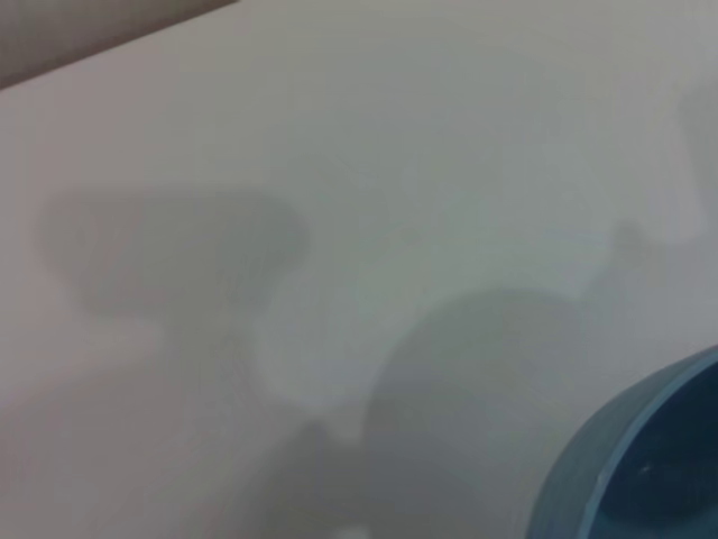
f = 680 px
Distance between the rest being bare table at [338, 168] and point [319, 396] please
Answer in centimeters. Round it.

about 10 centimeters

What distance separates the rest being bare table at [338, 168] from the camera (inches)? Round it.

about 12 inches

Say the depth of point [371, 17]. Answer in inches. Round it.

about 13 inches

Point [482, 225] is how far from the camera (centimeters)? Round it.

about 30 centimeters

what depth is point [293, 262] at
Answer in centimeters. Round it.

about 28 centimeters

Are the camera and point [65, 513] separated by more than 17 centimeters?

yes

